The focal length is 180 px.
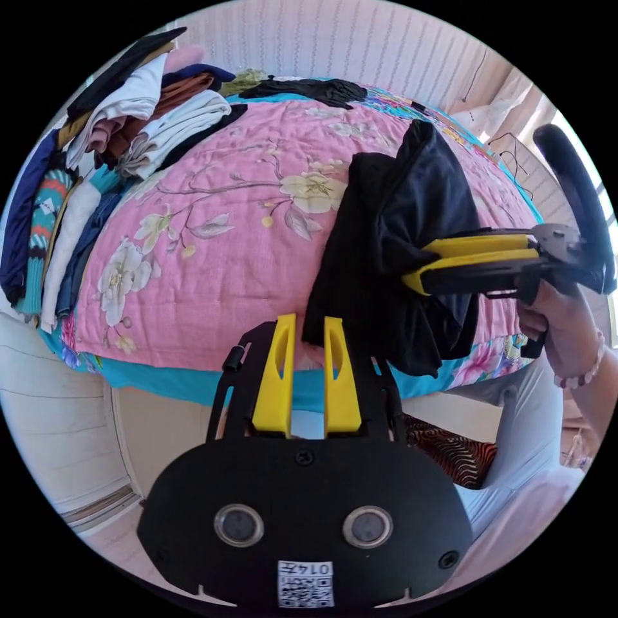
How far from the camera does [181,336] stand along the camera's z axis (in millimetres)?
191

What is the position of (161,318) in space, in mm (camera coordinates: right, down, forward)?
(-198, 7, 188)

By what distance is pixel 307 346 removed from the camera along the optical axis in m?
0.203

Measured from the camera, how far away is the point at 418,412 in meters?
0.744

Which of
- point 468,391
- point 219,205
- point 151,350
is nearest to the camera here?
point 151,350

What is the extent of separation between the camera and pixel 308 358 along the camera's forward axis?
0.204m

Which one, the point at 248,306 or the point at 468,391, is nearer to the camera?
the point at 248,306

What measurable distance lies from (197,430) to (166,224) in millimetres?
876

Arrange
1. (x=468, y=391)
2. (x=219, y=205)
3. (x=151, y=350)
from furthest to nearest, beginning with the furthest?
1. (x=468, y=391)
2. (x=219, y=205)
3. (x=151, y=350)

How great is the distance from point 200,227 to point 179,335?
0.153 meters

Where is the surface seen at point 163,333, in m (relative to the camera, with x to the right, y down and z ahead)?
(-0.196, 0.027, 0.188)

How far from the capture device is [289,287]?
21.0 cm

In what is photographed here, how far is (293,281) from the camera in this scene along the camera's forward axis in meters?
0.212

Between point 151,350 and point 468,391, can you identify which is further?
point 468,391

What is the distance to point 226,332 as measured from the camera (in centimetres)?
19.7

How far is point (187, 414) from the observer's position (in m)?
0.657

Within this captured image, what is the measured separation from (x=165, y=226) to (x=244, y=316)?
0.214 metres

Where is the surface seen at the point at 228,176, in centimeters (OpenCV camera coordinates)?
(-14.8, -24.1, 24.3)

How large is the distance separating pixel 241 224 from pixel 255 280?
8.9cm

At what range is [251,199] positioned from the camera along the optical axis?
0.762 feet

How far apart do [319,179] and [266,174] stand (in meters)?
0.090

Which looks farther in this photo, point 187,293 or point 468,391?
point 468,391

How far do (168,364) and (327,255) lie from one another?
0.259 metres
